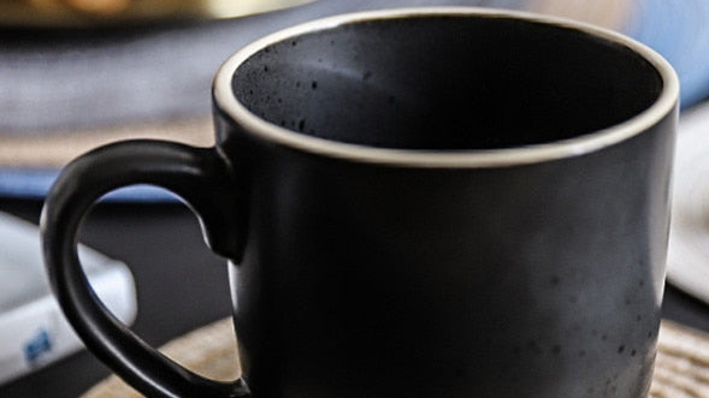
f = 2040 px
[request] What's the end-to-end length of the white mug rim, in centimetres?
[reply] 9.4 centimetres
